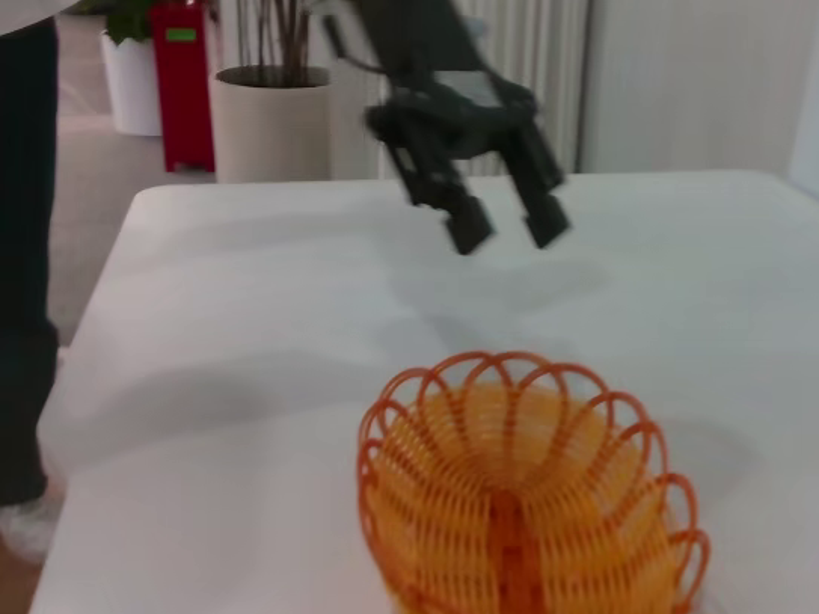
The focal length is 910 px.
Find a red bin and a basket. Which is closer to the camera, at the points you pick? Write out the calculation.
Red bin: pixel (181, 85), depth: about 280.5 cm
Basket: pixel (527, 498), depth: about 39.6 cm
Comparison: 39.6 < 280.5
Closer to the camera: basket
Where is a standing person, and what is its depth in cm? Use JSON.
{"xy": [23, 196], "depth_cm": 118.2}
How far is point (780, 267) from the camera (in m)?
0.668
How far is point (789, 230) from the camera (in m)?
0.747
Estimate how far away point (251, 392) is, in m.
0.479
